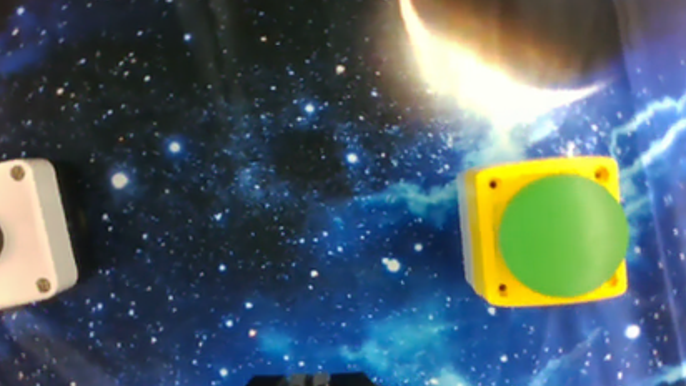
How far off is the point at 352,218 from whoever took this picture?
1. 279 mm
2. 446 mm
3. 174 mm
2. 446 mm
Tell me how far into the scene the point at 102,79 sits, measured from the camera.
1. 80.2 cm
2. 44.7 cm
2. 44.7 cm
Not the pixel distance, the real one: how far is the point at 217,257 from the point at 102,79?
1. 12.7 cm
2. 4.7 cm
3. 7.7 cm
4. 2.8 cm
1. 12.7 cm
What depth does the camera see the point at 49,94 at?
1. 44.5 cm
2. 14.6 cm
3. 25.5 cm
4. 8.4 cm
1. 44.5 cm
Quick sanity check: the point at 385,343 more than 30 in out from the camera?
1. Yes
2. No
2. No
